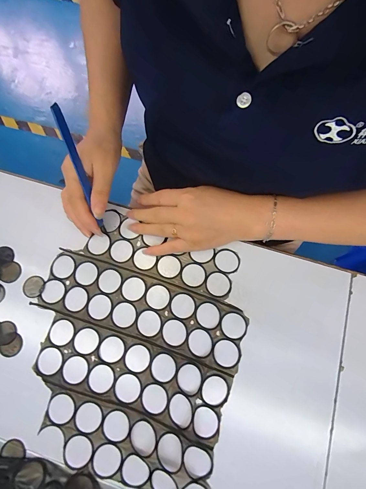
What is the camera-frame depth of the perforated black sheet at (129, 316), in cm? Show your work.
Edges: (49, 274), (240, 341)
Physical size parallel to the image plane ≈ 25.4 cm
Size in the image = √((240 - 49)² + (341 - 274)²) = 202 px
Focal length ≈ 260 px
Distance = focal length × physical size / size in the image = 260 × 25.4 / 202 = 32.7 cm
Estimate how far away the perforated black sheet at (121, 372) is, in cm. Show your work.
Edges: (44, 339), (223, 404)
Physical size parallel to the image plane ≈ 22.2 cm
Size in the image = √((223 - 44)² + (404 - 339)²) = 190 px
Distance = focal length × physical size / size in the image = 260 × 22.2 / 190 = 30.4 cm
